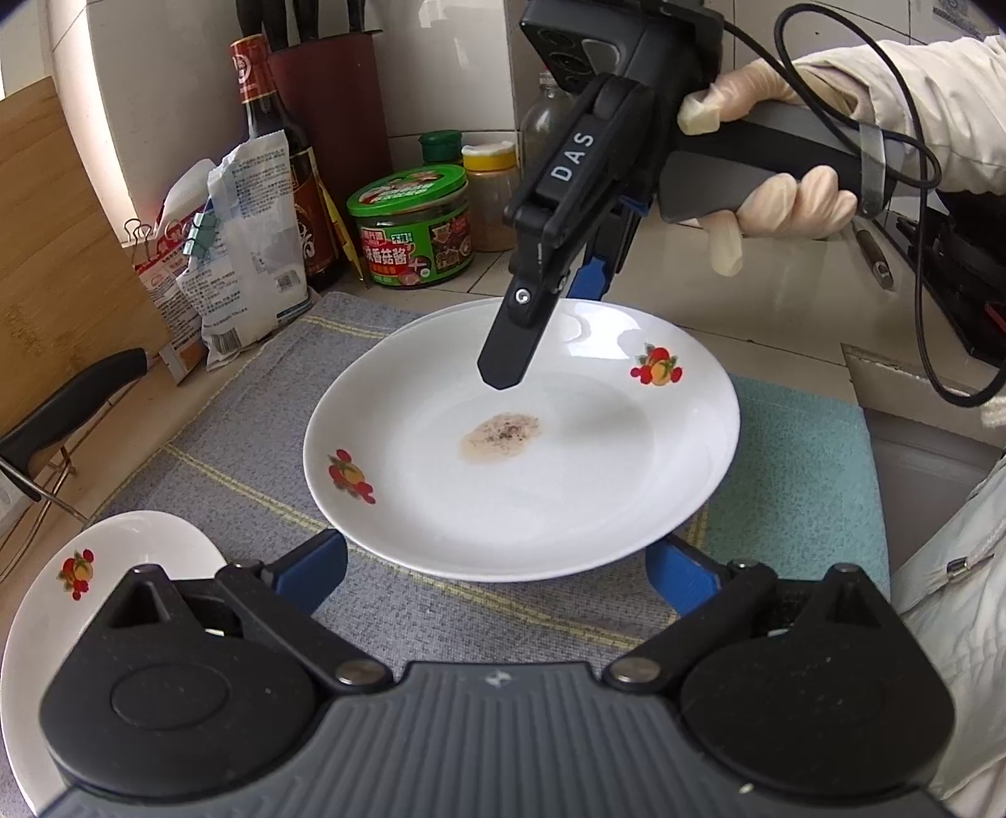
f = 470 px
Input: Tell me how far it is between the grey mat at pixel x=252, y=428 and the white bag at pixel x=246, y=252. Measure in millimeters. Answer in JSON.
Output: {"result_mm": 143}
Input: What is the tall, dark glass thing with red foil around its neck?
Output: A bottle
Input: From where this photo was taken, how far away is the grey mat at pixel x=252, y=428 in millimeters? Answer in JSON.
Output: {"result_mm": 271}
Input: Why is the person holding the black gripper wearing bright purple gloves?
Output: The gloves are whitish, not purple.
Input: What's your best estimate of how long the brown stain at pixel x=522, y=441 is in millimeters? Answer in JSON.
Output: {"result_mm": 34}
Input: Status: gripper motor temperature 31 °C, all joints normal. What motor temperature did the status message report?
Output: 31 °C
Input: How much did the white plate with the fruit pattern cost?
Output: I can't tell the plate's price from a photo.
